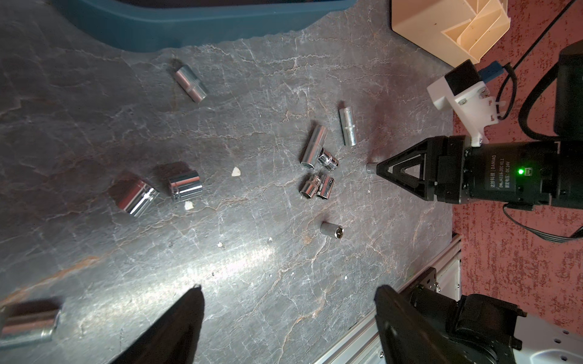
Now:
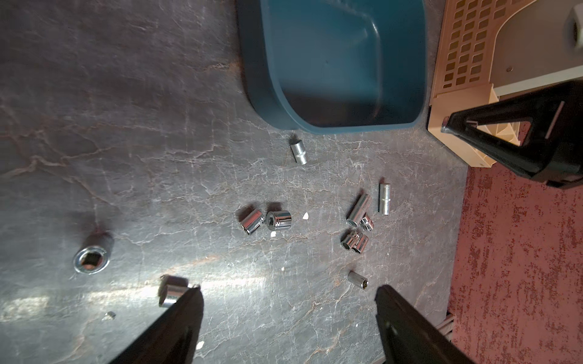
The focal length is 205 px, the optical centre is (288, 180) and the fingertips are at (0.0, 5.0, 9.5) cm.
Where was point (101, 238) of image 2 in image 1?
out of view
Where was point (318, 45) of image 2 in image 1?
out of view
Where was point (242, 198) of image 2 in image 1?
[114, 169]
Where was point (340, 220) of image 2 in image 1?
[292, 165]
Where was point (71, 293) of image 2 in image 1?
out of view
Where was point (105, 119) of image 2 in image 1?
out of view
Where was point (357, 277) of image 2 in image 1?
[333, 228]
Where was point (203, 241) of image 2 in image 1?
[63, 243]
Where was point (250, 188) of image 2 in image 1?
[125, 153]
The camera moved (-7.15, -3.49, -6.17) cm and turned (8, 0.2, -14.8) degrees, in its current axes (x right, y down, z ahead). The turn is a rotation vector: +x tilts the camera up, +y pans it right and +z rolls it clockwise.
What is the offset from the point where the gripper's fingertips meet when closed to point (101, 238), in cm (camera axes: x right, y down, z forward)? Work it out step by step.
Same point in image 1: out of view, so can't triangulate
Estimated depth ≈ 14.4 cm
Right of the camera ≈ -13.2 cm
Down from the camera ≈ 3.8 cm
From the fingertips = (right, down, depth) − fingertips = (-13.2, 3.8, 14.4) − (0.0, 5.0, 9.5) = (-13.2, -1.2, 4.9) cm
Would the fingertips close on that exact spot? no
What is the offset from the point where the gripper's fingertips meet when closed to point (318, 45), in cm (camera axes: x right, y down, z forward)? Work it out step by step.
Same point in image 1: out of view, so can't triangulate
Estimated depth ≈ 24.1 cm
Right of the camera ≈ 3.5 cm
Down from the camera ≈ -14.9 cm
From the fingertips = (right, down, depth) − fingertips = (3.5, -14.9, 24.1) − (0.0, 5.0, 9.5) = (3.5, -19.9, 14.6) cm
Would the fingertips close on that exact spot? no
